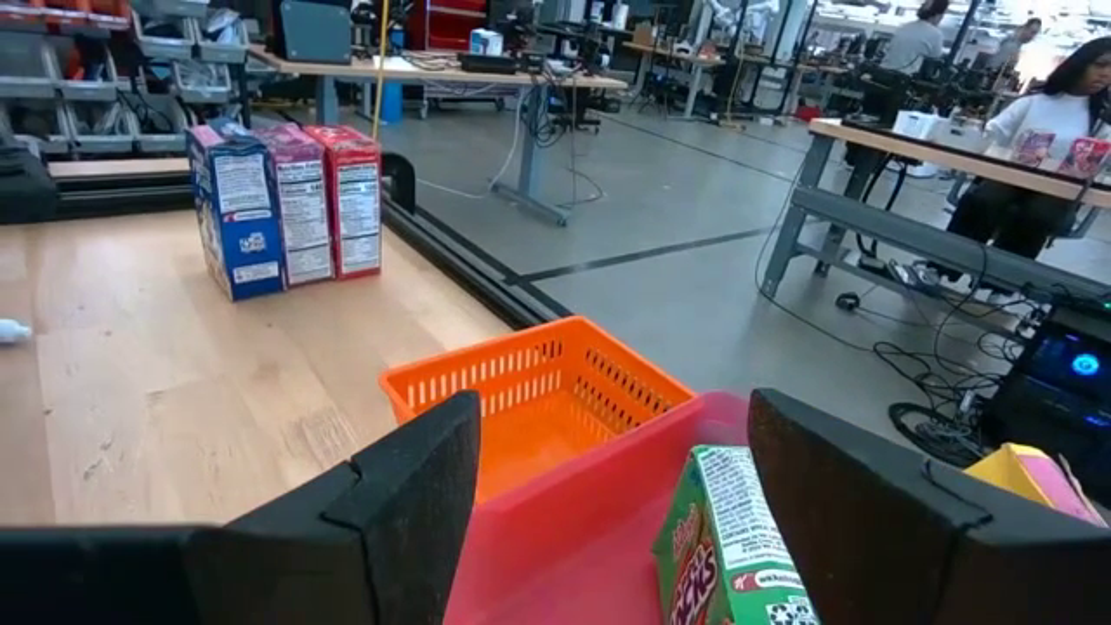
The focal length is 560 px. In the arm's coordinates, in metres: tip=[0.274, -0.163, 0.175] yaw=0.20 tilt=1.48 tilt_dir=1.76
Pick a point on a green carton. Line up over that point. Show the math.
Green carton: pixel (728, 542)
Where the gripper would land: below the picture
Gap right in the picture ≈ 0.066 m
Gap up in the picture ≈ 0.061 m
Picture right, in the arm's axes = (cos(yaw), sin(yaw)) = (cos(0.20), sin(0.20)) = (0.980, 0.199)
Picture up, in the arm's axes = (-sin(yaw), cos(yaw)) = (-0.199, 0.980)
Move = gap right × picture right + gap up × picture up = 0.066 × (0.980, 0.199) + 0.061 × (-0.199, 0.980) = (0.053, 0.073) m
Target = tip + move = (0.274, -0.163) + (0.053, 0.073) = (0.327, -0.090) m
Distance to move = √(0.053² + 0.073²) = 0.090 m
Lined up already (within 0.02 m)? 0.090 ≥ 0.02, so no
